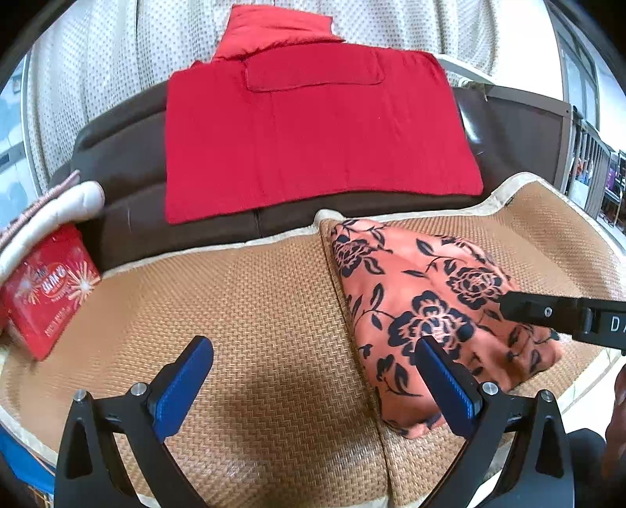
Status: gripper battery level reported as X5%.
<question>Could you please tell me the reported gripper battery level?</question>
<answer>The reported gripper battery level is X5%.</answer>
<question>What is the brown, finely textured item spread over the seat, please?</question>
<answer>A woven seat mat</answer>
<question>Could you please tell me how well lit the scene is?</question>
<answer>The scene is brightly lit, with some very bright areas near the edges.</answer>
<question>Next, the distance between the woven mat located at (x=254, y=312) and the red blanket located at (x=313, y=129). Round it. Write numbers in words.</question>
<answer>Eighteen inches</answer>
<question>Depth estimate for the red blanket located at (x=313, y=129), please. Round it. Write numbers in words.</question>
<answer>Twenty-one inches</answer>
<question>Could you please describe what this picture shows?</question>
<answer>Two black grippers with blue pads reach toward a dark sofa covered with woven mats, where a red cloth is draped over the backrest and a bunched-up floral fabric lies on the seat.</answer>
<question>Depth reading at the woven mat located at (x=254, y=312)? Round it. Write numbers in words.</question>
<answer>Thirteen inches</answer>
